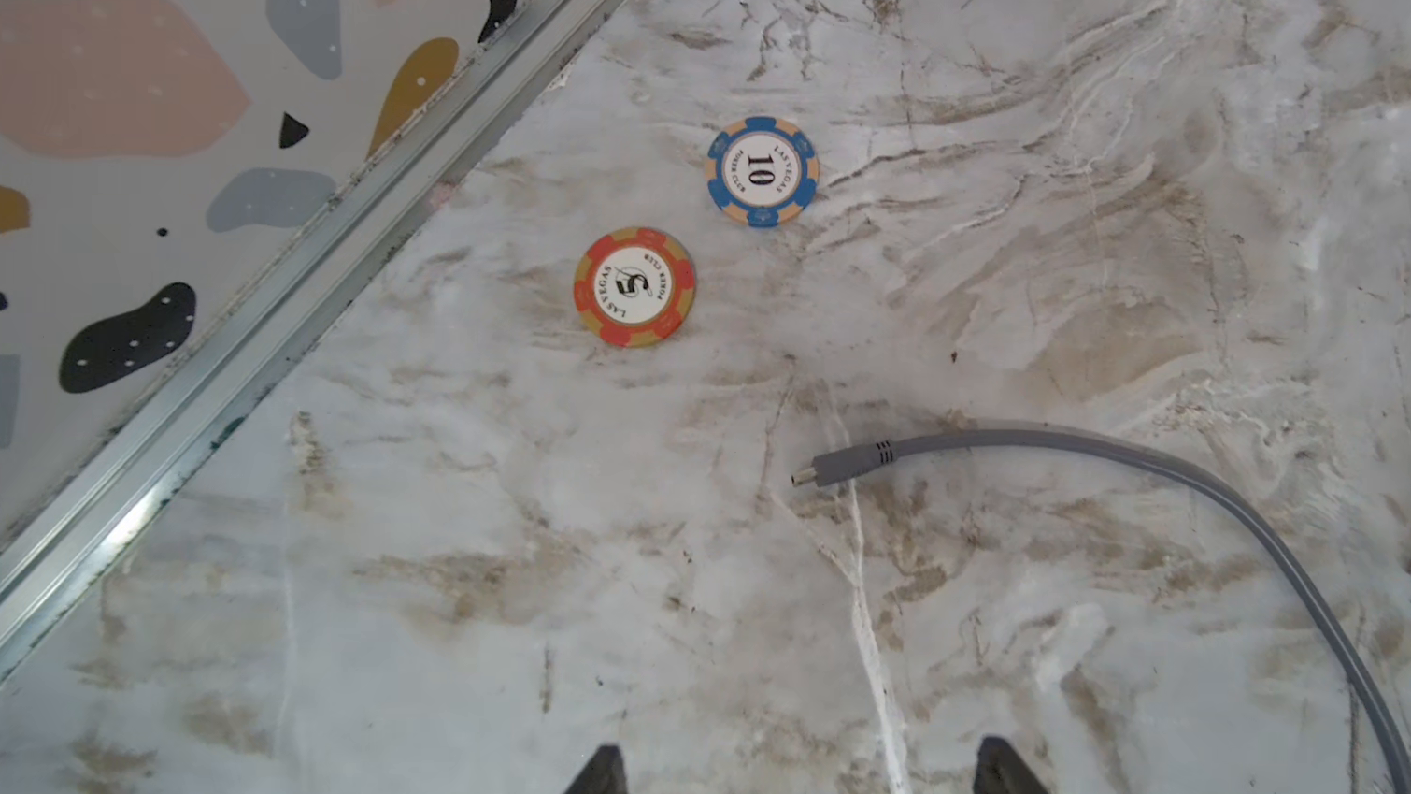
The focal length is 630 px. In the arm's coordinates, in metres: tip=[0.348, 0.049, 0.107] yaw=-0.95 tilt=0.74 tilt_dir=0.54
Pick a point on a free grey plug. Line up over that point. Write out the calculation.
Free grey plug: at (834, 469)
Where the gripper would land: (777, 688)
Gap right in the picture ~ 0.017 m
Gap up in the picture ~ 0.060 m
Picture right, in the arm's axes = (cos(yaw), sin(yaw)) = (cos(-0.95), sin(-0.95)) = (0.582, -0.813)
Picture up, in the arm's axes = (-sin(yaw), cos(yaw)) = (0.813, 0.582)
Move = gap right * picture right + gap up * picture up = 0.017 * (0.582, -0.813) + 0.060 * (0.813, 0.582) = (0.059, 0.021) m
New position = tip + move = (0.348, 0.049) + (0.059, 0.021) = (0.407, 0.070) m
Distance to move = sqrt(0.059**2 + 0.021**2) = 0.063 m
Already lined up (within 0.02 m)? 0.063 >= 0.02, so no
